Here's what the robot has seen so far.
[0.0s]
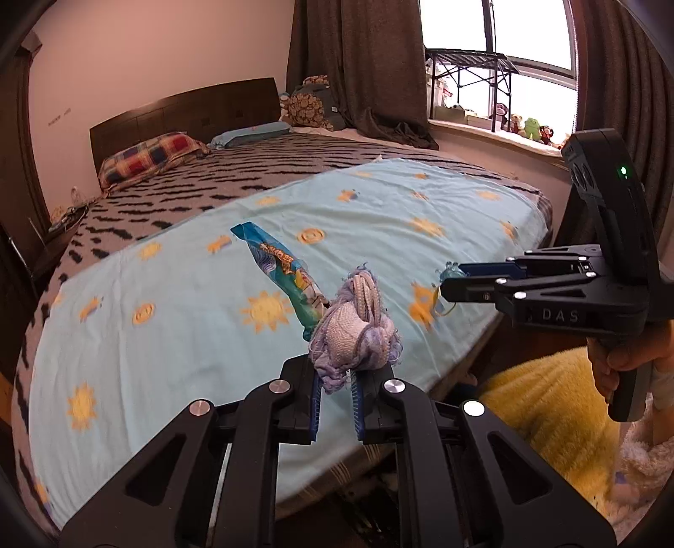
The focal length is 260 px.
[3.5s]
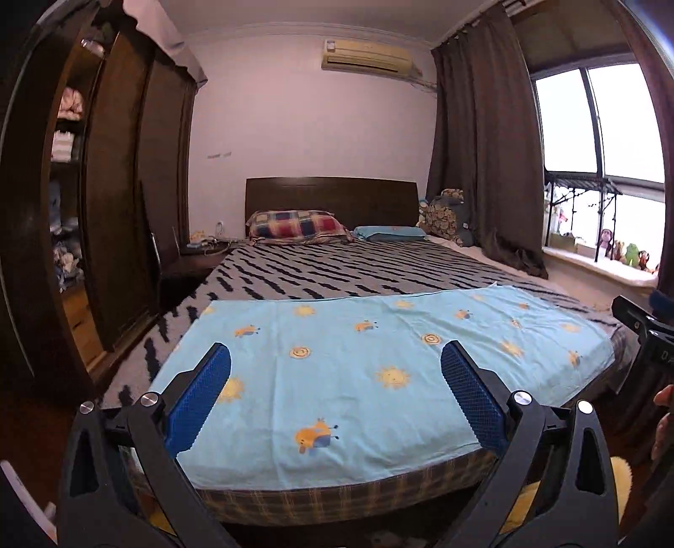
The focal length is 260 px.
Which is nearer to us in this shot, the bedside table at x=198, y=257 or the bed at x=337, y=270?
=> the bed
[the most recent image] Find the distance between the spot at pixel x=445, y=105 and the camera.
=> 189.1 centimetres
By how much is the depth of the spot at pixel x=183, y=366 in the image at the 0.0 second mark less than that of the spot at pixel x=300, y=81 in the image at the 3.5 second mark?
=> 159.3 centimetres
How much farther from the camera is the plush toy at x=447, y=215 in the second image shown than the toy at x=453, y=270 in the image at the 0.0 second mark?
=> 169.9 centimetres
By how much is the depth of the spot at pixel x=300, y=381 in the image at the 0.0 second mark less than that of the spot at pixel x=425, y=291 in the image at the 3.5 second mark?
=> 76.8 centimetres
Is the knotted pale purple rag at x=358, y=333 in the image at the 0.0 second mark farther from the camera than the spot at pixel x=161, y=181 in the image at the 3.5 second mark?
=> no
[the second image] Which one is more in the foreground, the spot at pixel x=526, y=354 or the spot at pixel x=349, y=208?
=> the spot at pixel x=526, y=354
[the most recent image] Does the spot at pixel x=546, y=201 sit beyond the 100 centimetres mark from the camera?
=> yes
